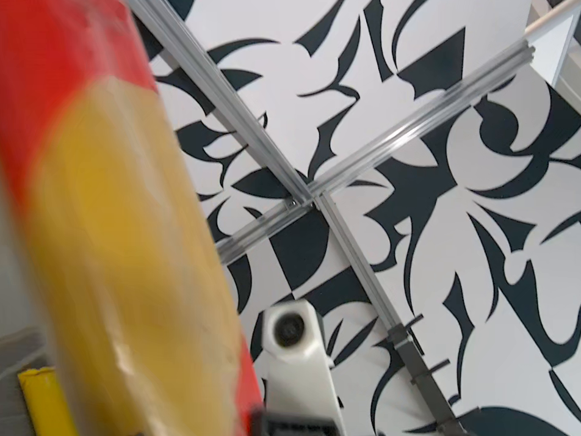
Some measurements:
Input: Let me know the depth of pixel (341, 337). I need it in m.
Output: I'd estimate 0.776 m.
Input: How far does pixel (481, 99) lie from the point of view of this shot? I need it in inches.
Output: The camera is 32.9 in from pixel (481, 99).
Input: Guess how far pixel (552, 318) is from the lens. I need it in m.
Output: 0.671 m.
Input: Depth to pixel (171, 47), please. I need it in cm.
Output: 46.6 cm.
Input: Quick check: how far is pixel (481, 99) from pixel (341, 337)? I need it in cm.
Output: I get 52.9 cm.
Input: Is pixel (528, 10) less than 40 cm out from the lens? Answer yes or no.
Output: No
